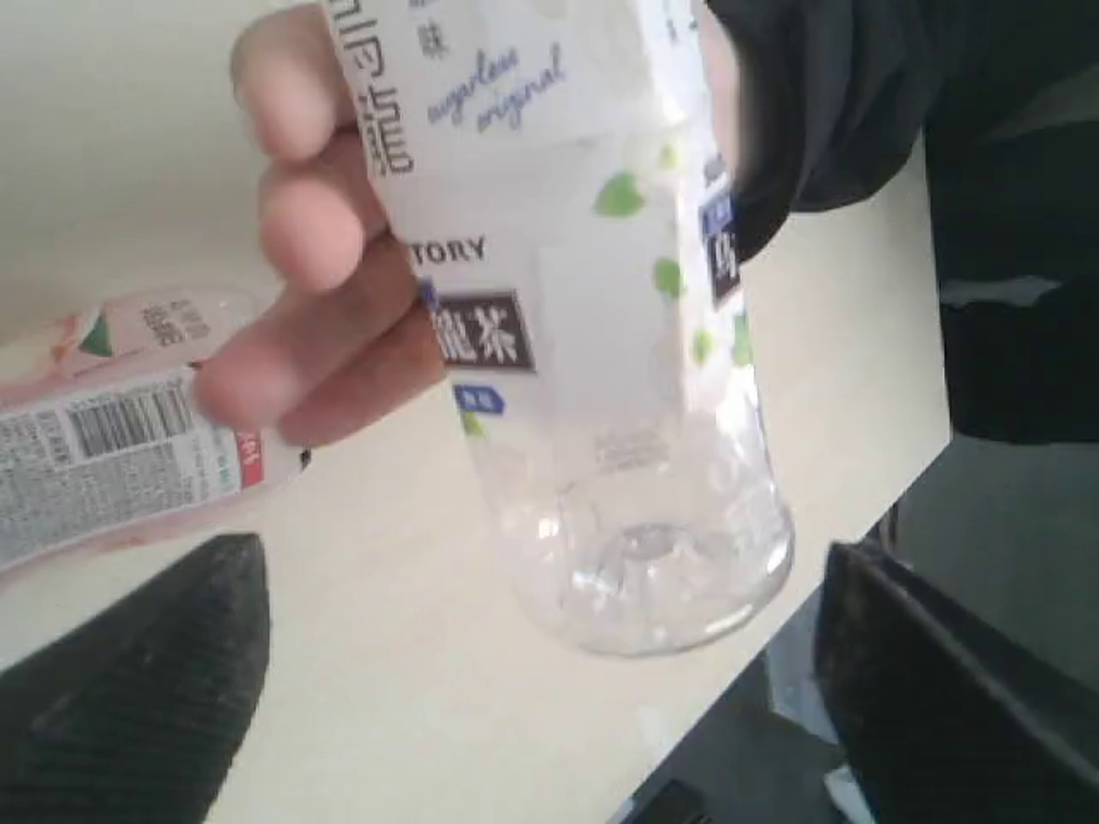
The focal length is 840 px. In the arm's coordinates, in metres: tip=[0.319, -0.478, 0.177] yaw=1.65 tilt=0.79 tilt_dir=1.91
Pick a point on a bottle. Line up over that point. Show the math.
Bottle: at (112, 459)
Going straight down, the gripper lands at: (200, 440)
Gap right in the image ≈ -0.018 m
Gap up in the image ≈ -0.002 m
Image right, in the arm's axes = (cos(yaw), sin(yaw)) = (cos(1.65), sin(1.65)) = (-0.079, 0.997)
Image up, in the arm's axes = (-sin(yaw), cos(yaw)) = (-0.997, -0.079)
Move = gap right * image right + gap up * image up = -0.018 * (-0.079, 0.997) + (-0.002) * (-0.997, -0.079) = (0.003, -0.018) m
Goal = tip + move = (0.319, -0.478) + (0.003, -0.018) = (0.322, -0.496) m
Length of the move = sqrt(0.003^2 + (-0.018)^2) = 0.018 m
Lined up already (within 0.02 m)? 0.018 < 0.02, so yes
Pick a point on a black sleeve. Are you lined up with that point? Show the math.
Black sleeve: at (871, 59)
Going straight down, the gripper lands at: (200, 440)
Gap right in the image ≈ 0.234 m
Gap up in the image ≈ 0.111 m
Image right, in the arm's axes = (cos(yaw), sin(yaw)) = (cos(1.65), sin(1.65)) = (-0.079, 0.997)
Image up, in the arm's axes = (-sin(yaw), cos(yaw)) = (-0.997, -0.079)
Move = gap right * image right + gap up * image up = 0.234 * (-0.079, 0.997) + 0.111 * (-0.997, -0.079) = (-0.129, 0.225) m
Goal = tip + move = (0.319, -0.478) + (-0.129, 0.225) = (0.190, -0.253) m
Length of the move = sqrt((-0.129)^2 + 0.225^2) = 0.259 m
Lined up (within 0.02 m)? 0.259 >= 0.02, so no
